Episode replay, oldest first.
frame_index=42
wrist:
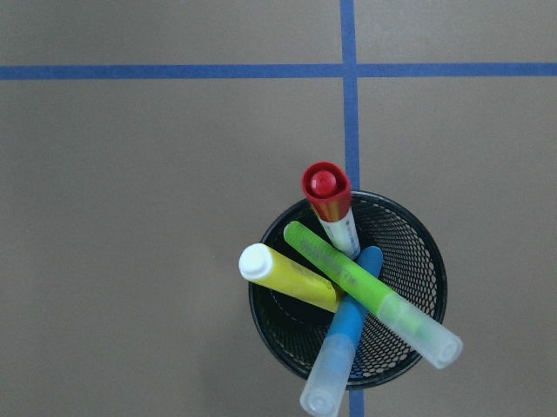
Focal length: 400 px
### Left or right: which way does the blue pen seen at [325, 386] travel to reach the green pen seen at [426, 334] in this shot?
right

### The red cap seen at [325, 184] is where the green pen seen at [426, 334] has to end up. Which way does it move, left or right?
left

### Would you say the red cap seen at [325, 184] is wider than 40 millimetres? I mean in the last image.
No

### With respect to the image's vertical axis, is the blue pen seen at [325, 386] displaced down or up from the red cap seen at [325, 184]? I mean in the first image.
down

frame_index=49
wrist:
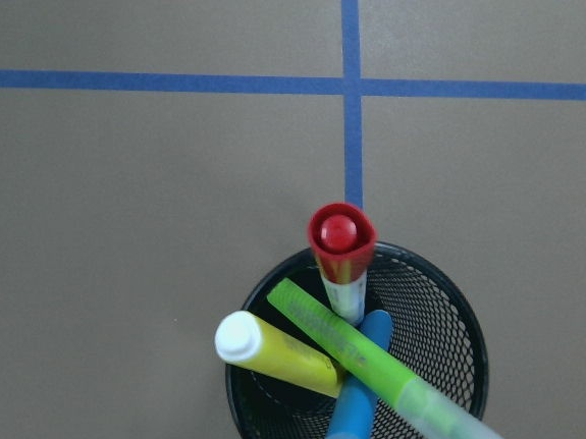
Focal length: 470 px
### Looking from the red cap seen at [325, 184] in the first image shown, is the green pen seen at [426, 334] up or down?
down

